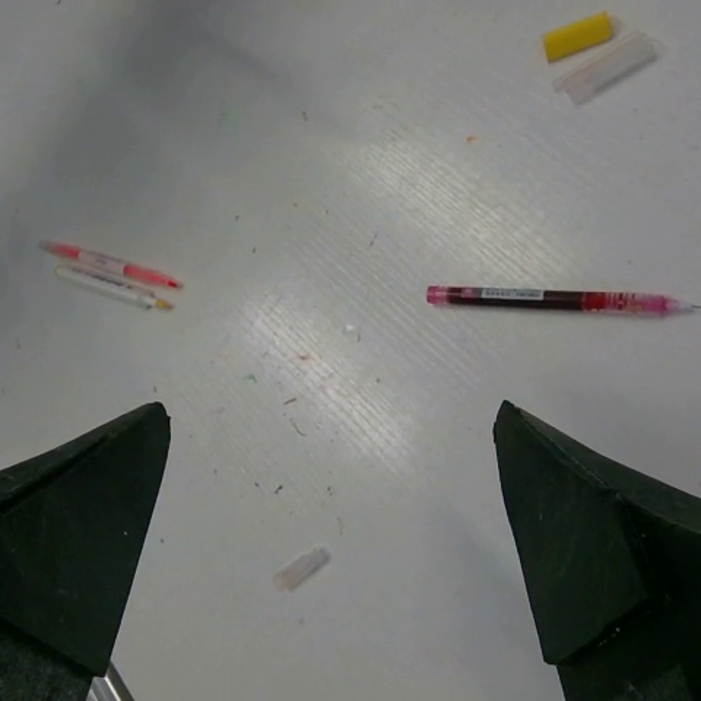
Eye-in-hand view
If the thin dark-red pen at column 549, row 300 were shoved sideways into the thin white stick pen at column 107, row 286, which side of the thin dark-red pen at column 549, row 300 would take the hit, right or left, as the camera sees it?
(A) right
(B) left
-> B
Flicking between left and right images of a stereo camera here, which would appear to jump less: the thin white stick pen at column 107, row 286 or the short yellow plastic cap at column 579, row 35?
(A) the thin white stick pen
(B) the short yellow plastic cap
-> A
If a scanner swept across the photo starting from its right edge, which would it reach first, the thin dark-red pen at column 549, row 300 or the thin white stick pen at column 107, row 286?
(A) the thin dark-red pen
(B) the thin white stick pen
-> A
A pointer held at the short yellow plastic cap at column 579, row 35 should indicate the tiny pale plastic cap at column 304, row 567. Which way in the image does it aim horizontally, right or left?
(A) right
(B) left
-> B
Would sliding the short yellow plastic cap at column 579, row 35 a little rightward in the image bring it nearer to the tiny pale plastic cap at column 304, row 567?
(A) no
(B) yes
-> A
